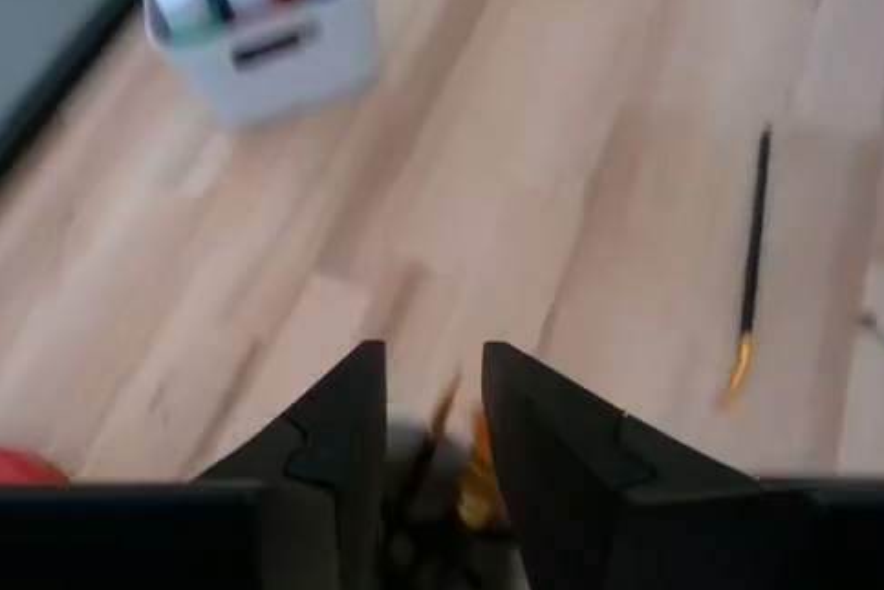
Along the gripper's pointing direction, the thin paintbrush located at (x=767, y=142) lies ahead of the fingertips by 9.6 inches.
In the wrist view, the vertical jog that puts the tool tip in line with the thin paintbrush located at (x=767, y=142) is 0.4 inches up.
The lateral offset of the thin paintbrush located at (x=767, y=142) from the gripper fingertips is 8.2 inches to the right.
